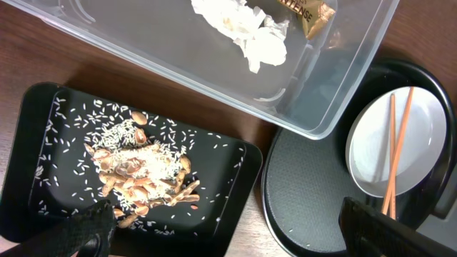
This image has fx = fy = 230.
How far do I shift left or right to line up with the pale round plate seen at (367, 143) in cm? -> right: 22.7 cm
How far do I shift left or right to line up with the brown-and-gold wrapper seen at (316, 13) in cm? -> right: 10.7 cm
What is the depth gap between the gripper fingertips and the brown-and-gold wrapper seen at (316, 13), along the approach direction only in cm? -> approx. 24.4 cm
would 20 cm of forward travel leave the gripper short of the pale round plate seen at (367, 143) -> yes
vertical offset of the brown-and-gold wrapper seen at (316, 13) from the tool axis in the gripper's frame in cm? -> up: 7.5 cm
